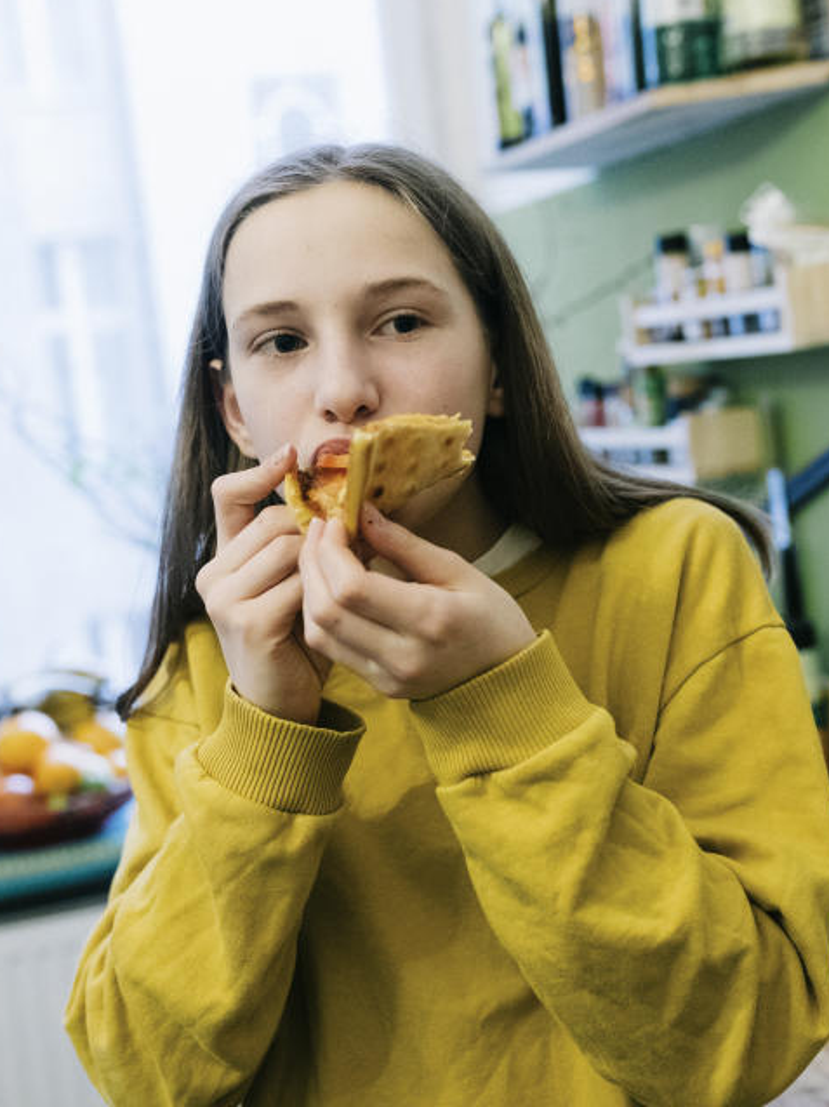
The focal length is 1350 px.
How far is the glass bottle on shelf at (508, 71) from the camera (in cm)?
223.0
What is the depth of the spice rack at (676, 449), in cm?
199.7
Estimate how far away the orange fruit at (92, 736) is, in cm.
225.2
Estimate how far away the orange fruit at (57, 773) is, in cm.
206.6
